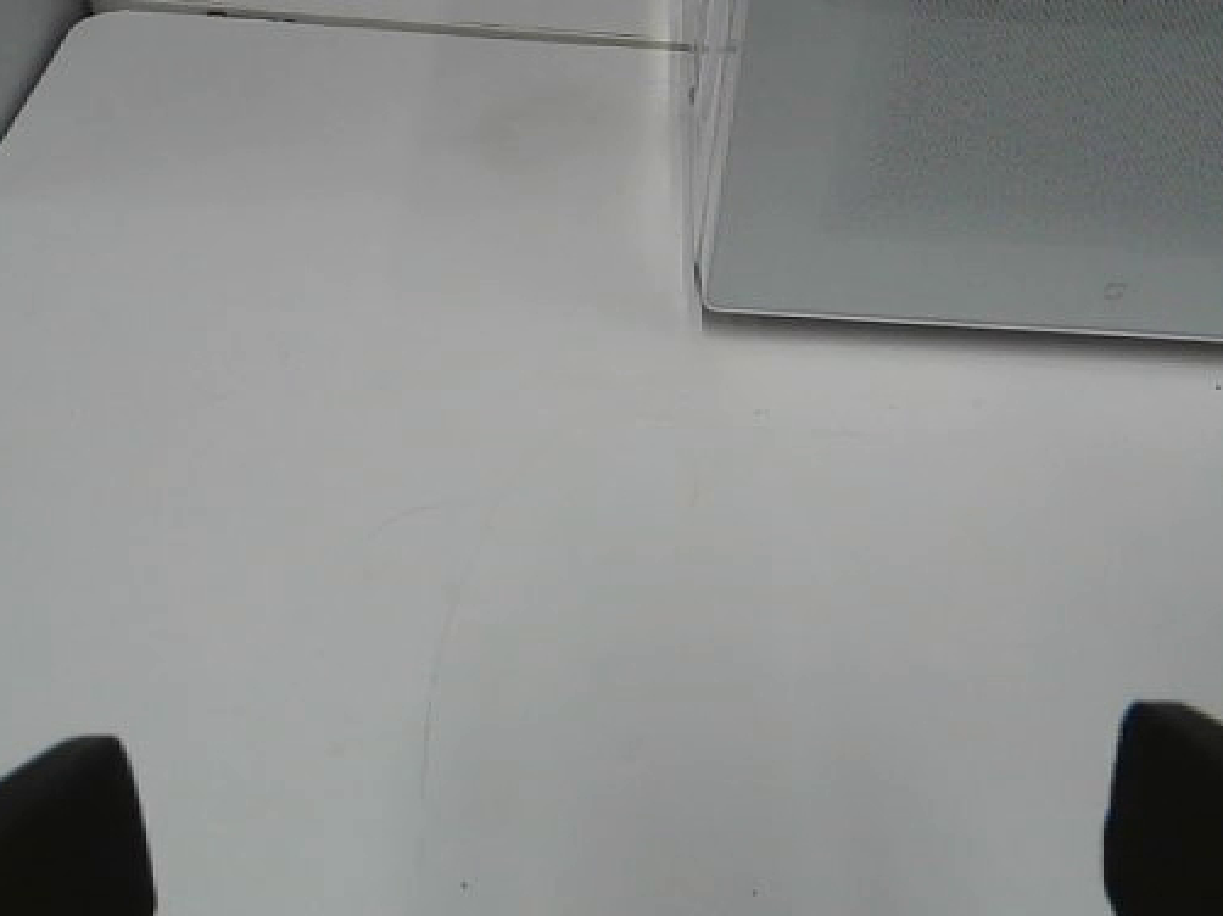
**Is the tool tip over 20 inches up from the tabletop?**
Nope.

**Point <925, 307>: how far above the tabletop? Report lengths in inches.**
1.0

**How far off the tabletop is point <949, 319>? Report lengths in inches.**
0.7

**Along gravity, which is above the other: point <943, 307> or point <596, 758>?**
point <943, 307>

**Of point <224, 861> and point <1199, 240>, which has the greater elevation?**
point <1199, 240>

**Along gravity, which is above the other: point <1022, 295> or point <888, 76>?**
point <888, 76>

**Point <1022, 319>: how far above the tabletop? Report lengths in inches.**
0.8

